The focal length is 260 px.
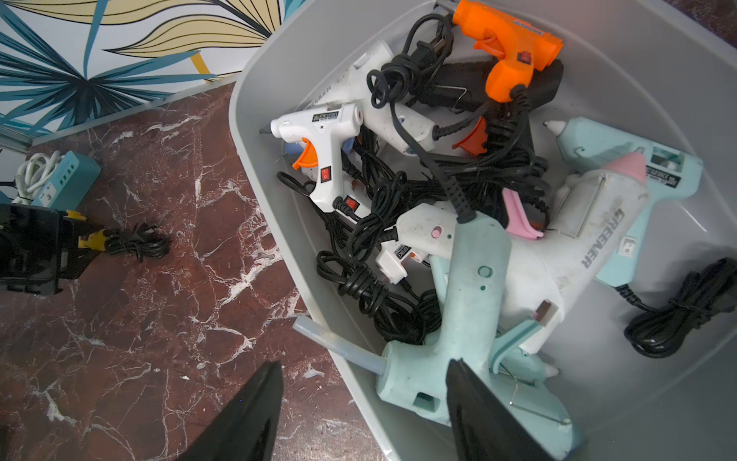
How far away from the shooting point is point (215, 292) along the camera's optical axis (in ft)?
1.146

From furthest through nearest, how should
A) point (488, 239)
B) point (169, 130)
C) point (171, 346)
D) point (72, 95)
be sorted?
1. point (72, 95)
2. point (169, 130)
3. point (171, 346)
4. point (488, 239)

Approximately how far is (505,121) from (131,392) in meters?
0.549

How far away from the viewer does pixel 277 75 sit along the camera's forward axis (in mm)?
306

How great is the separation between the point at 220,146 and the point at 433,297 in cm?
36.9

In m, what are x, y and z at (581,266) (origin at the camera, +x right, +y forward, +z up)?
(0.158, 0.186, -0.027)

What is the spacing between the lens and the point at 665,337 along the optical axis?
19.6cm

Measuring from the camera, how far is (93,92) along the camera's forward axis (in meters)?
0.465

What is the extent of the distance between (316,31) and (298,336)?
33.2cm

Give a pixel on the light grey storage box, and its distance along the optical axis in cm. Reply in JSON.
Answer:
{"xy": [638, 60], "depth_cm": 20.8}

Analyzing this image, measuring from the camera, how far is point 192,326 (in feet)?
1.146

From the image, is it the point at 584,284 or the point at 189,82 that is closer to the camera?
the point at 584,284

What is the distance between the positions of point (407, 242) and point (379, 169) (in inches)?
3.57

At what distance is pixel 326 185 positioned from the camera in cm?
22.8

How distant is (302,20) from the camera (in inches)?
11.19

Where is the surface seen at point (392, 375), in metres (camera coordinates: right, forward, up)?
(0.021, 0.182, -0.097)

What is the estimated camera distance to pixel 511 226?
209mm

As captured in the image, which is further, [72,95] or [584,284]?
[72,95]
